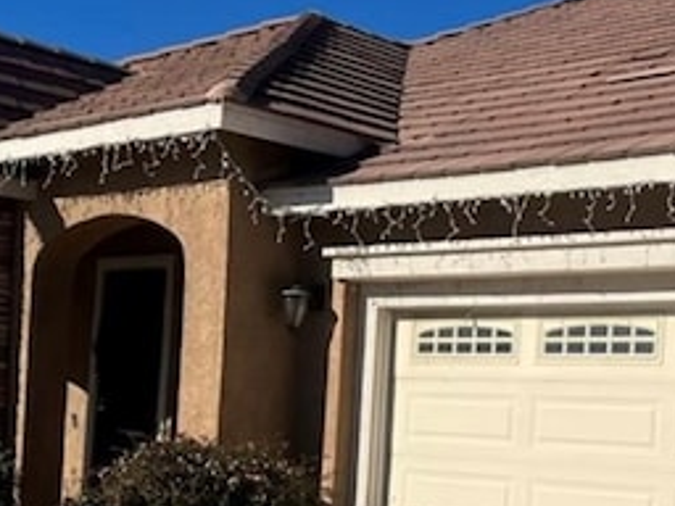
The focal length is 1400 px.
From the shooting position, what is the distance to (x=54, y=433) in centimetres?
1277

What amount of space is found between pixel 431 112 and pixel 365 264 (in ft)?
6.48

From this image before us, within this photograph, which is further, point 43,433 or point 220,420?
point 43,433

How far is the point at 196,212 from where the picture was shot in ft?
35.9

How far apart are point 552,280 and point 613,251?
658 millimetres

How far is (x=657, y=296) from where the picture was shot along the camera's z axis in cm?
888

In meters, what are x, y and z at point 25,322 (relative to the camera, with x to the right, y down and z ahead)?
(-2.69, 0.61, 12.62)

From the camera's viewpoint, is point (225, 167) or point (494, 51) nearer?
point (225, 167)

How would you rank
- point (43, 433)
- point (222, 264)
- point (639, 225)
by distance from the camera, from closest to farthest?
1. point (639, 225)
2. point (222, 264)
3. point (43, 433)

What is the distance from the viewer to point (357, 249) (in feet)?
34.7

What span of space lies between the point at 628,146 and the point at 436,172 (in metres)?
1.55

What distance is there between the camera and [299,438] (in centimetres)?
1097

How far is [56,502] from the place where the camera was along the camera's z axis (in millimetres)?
12800

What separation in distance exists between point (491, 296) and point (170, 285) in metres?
5.39

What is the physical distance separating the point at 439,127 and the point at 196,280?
2.27m

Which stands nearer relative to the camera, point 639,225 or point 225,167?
point 639,225

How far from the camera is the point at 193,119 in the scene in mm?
10610

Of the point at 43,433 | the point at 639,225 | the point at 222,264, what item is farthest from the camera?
the point at 43,433

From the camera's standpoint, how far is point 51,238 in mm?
12544

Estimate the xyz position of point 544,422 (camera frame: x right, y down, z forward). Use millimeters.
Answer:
(1424, 1175, 9554)

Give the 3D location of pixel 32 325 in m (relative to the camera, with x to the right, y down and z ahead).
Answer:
(-2.62, 0.63, 12.59)

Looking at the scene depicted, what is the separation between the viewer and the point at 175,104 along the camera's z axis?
10.8 meters

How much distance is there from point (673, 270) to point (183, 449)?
11.8ft
